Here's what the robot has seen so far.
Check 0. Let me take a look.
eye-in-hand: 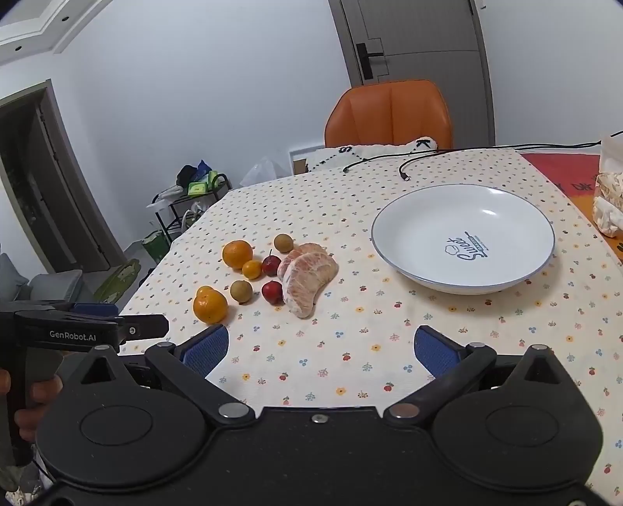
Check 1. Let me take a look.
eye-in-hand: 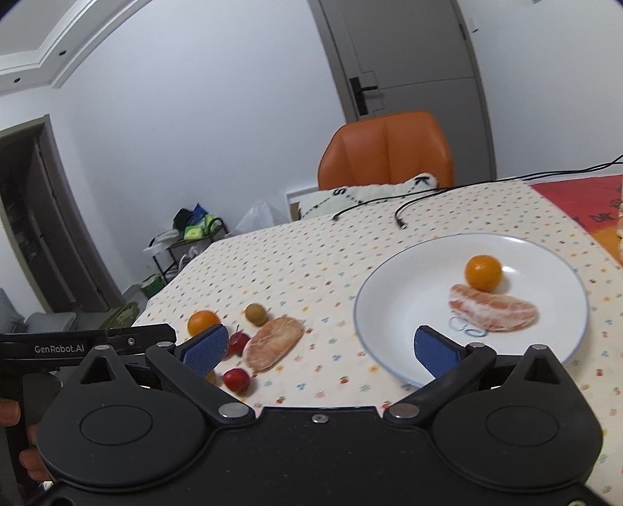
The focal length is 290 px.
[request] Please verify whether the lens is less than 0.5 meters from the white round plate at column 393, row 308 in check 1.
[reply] yes
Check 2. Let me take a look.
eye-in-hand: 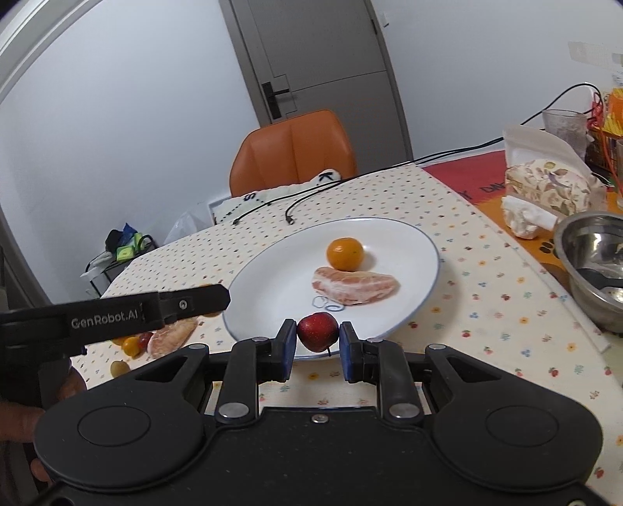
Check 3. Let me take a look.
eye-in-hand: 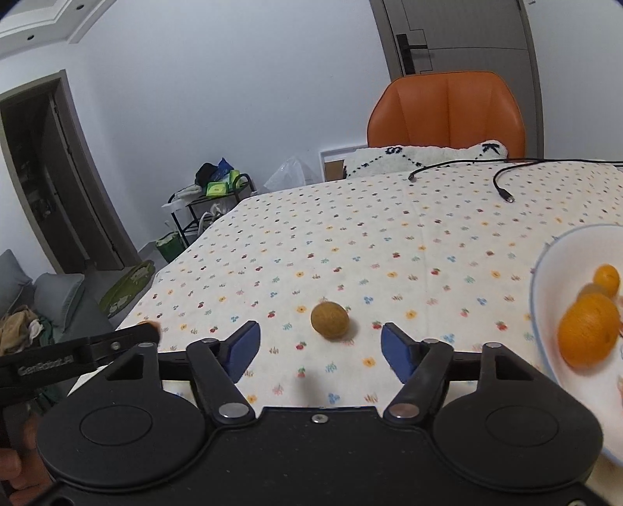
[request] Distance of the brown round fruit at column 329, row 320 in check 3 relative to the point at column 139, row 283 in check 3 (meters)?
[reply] about 2.393 meters
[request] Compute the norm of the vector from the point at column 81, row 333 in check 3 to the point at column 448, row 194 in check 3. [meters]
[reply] about 1.565 meters
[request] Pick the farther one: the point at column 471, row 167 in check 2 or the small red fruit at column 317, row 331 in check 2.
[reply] the point at column 471, row 167 in check 2
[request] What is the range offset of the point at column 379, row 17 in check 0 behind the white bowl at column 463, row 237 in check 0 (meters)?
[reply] about 0.930 meters
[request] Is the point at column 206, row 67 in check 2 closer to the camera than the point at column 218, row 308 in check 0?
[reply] no
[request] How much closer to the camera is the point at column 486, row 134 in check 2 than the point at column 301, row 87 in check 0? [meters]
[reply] 0.677 meters
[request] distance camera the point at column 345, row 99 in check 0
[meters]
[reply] about 0.985 meters
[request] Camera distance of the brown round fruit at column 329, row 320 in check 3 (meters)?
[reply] about 0.194 meters
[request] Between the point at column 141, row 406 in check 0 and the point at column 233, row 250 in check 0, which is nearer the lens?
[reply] the point at column 141, row 406 in check 0
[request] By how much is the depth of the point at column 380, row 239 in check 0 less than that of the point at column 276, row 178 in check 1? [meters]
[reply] 1.526 meters
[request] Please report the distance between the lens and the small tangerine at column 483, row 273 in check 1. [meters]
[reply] about 0.241 meters
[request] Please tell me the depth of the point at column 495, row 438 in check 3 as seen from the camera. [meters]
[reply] about 0.041 meters
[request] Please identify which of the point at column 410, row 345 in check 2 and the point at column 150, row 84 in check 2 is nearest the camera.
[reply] the point at column 410, row 345 in check 2
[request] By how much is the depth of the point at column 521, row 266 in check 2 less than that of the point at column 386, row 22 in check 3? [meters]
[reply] 0.901 meters
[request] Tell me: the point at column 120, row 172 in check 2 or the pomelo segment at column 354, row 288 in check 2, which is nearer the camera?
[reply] the pomelo segment at column 354, row 288 in check 2
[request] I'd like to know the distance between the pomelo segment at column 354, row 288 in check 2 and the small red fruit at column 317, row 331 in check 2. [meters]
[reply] about 0.135 meters
